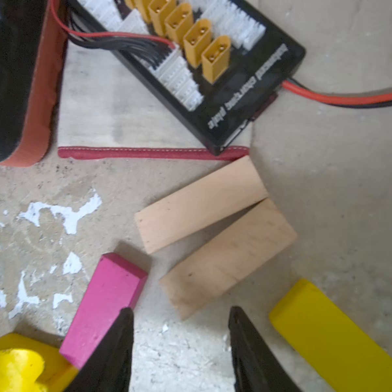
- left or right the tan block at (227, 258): Right.
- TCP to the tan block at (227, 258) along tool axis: 30 mm.
